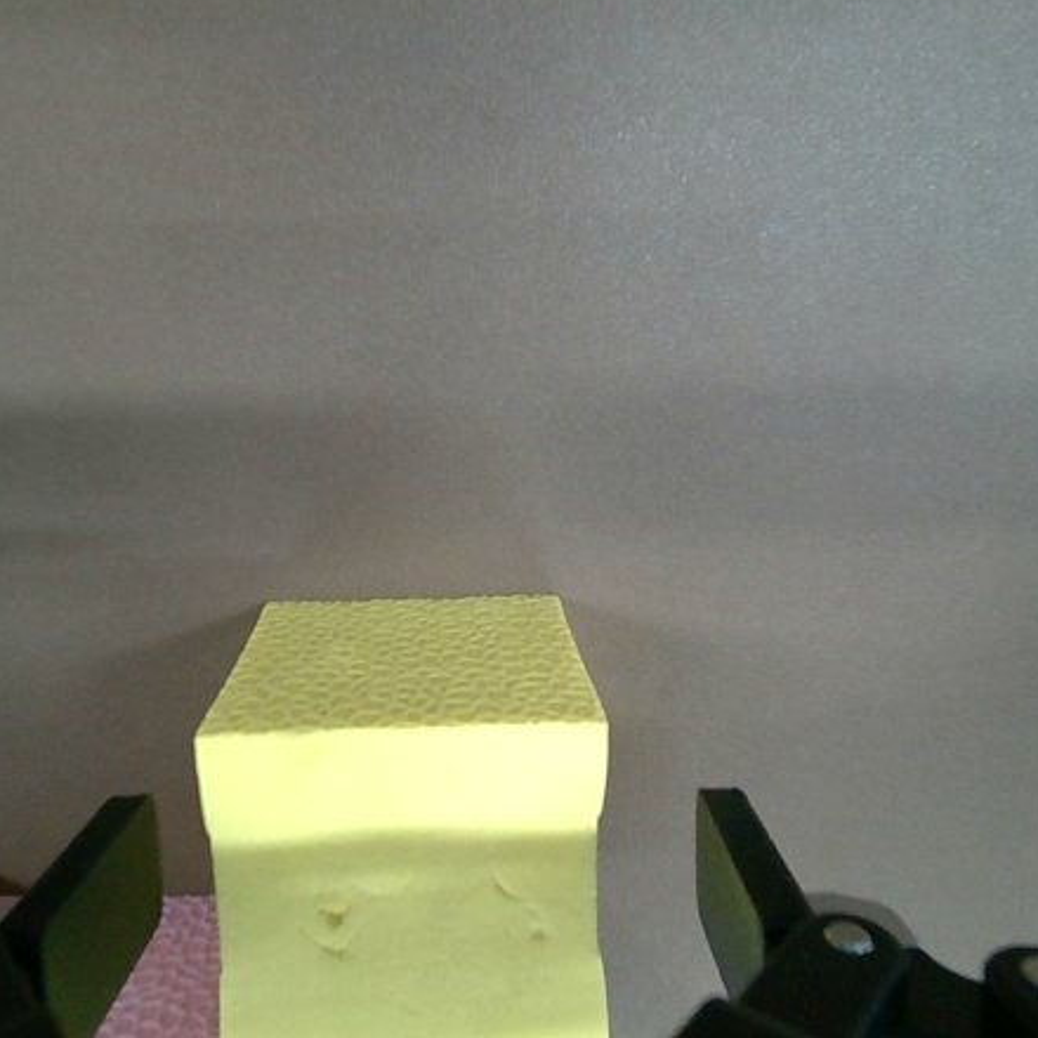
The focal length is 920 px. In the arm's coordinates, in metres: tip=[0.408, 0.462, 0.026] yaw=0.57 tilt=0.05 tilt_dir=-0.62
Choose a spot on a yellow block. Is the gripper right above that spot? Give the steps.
Yellow block: pixel (406, 838)
Going straight down, the gripper lands at: (428, 808)
Error right in the picture ≈ -0.002 m
Error up in the picture ≈ 0.013 m (measured in the arm's xy plane; from this camera angle, the point appears below the landing spot)
Picture right, in the arm's axes = (cos(yaw), sin(yaw)) = (cos(0.57), sin(0.57)) = (0.842, 0.540)
Picture up, in the arm's axes = (-sin(yaw), cos(yaw)) = (-0.540, 0.842)
Move = error right * picture right + error up * picture up = -0.002 * (0.842, 0.540) + 0.013 * (-0.540, 0.842) = (-0.009, 0.010) m
Target = tip + move = (0.408, 0.462) + (-0.009, 0.010) = (0.399, 0.472) m
Distance to move = sqrt((-0.009)^2 + 0.010^2) = 0.013 m
Lined up (within 0.02 m)? 0.013 < 0.02, so yes
